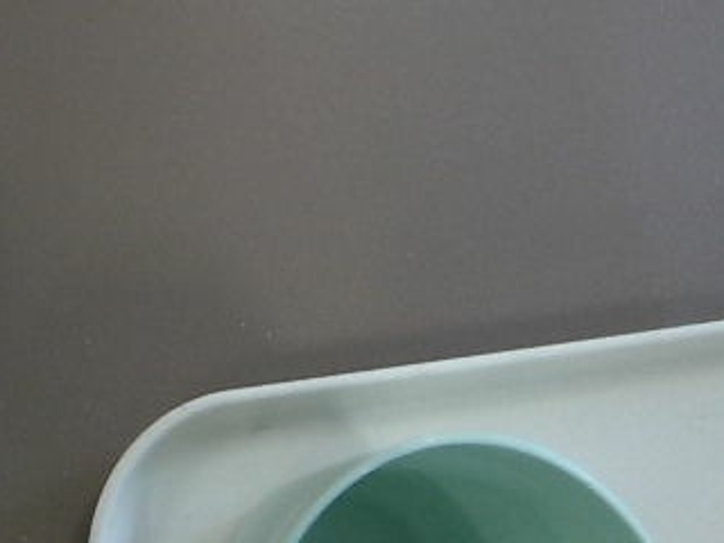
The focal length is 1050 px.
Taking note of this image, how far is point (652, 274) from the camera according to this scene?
289 mm

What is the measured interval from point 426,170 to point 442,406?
0.06 m

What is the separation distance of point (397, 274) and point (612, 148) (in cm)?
7.1

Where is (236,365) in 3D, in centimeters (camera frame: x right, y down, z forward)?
(-3.0, 2.2, 25.4)

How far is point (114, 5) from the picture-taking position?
0.26 metres

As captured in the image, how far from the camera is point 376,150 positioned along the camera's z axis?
0.889ft

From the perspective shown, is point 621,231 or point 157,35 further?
point 621,231

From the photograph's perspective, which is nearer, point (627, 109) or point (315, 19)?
point (315, 19)

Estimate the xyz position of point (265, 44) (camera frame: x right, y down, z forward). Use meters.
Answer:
(-0.024, -0.058, 0.265)

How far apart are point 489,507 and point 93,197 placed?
0.11 metres

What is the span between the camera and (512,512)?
0.698 feet

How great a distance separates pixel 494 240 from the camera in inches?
10.92

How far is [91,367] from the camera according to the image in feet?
0.80

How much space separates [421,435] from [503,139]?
8.0 cm

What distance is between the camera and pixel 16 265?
24.1 cm

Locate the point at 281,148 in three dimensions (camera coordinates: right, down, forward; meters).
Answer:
(-0.020, -0.031, 0.263)

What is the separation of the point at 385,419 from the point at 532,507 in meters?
0.06

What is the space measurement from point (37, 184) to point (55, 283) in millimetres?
24

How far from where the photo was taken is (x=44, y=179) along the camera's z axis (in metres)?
0.24

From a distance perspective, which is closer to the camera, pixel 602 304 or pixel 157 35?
pixel 157 35

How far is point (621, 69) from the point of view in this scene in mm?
295
